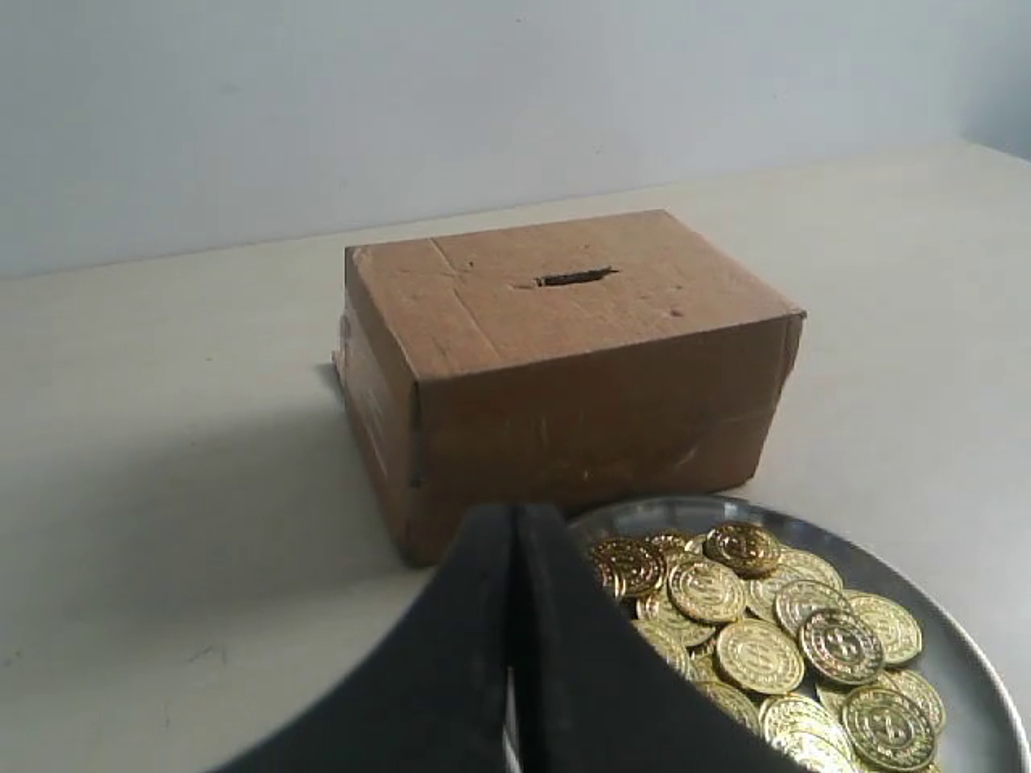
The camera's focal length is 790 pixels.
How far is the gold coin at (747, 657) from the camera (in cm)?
32.9
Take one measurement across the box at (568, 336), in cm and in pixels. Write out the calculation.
Real size ≈ 15.8 cm
Edges: (543, 223), (606, 500)
Apparent size = √((606 − 543)² + (500 − 223)²) = 284 px
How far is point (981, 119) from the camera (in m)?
1.00
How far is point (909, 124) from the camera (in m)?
0.95
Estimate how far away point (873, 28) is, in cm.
84.2
